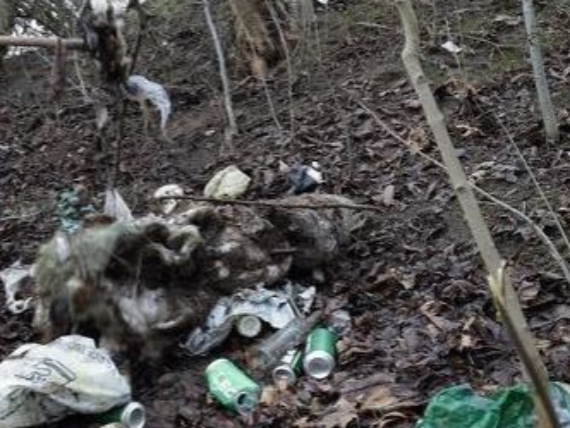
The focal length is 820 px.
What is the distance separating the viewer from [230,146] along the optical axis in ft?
17.7

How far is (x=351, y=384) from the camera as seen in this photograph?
278 centimetres

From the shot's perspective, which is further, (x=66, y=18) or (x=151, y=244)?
(x=66, y=18)

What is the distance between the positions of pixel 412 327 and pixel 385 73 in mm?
3297

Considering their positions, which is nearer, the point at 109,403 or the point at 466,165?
the point at 109,403

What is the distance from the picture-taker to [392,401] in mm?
2610

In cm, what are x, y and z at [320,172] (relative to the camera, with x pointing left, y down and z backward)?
(-18, -22, -458)

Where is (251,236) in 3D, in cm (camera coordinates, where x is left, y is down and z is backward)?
(14, 9, -349)

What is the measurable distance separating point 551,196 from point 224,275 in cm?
149

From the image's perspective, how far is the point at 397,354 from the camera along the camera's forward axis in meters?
2.92

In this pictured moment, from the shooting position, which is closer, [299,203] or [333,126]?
[299,203]

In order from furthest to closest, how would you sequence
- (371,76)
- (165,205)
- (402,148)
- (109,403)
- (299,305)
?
(371,76)
(402,148)
(165,205)
(299,305)
(109,403)

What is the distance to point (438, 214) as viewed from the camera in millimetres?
3947

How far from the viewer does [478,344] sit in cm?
283

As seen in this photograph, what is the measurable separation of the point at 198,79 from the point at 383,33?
1.53 m

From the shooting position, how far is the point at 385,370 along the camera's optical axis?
284 centimetres

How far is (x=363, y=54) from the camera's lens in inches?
256

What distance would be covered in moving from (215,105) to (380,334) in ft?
11.7

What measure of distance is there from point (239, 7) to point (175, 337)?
4.00 m

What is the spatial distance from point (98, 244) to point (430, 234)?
59.2 inches

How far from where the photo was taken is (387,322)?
3167 mm

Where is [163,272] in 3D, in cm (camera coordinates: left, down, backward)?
(48, 23, -321)

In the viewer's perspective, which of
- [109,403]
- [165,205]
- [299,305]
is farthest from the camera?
[165,205]
